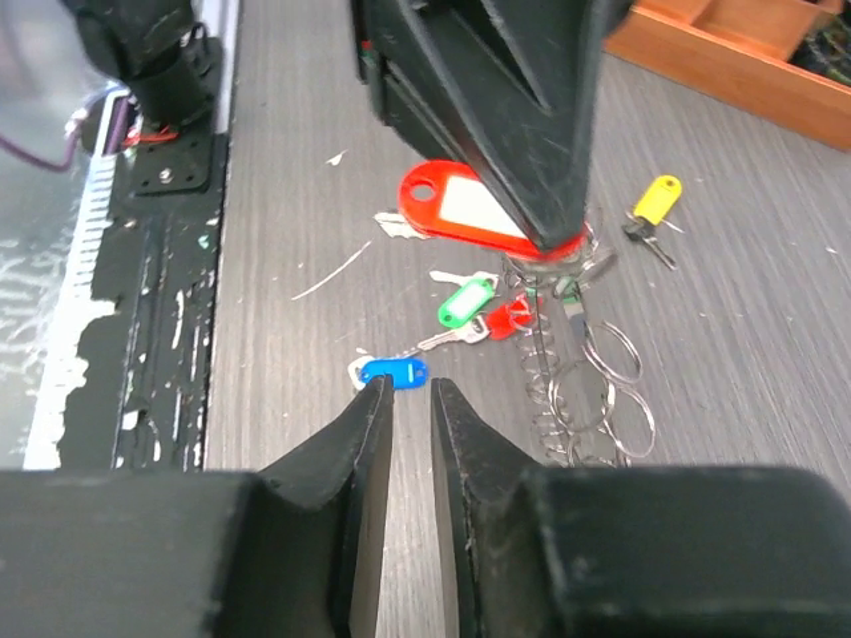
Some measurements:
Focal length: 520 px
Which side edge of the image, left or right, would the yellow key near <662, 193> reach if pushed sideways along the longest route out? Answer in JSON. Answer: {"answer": "left"}
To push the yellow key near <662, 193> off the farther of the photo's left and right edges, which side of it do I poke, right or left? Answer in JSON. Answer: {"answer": "right"}
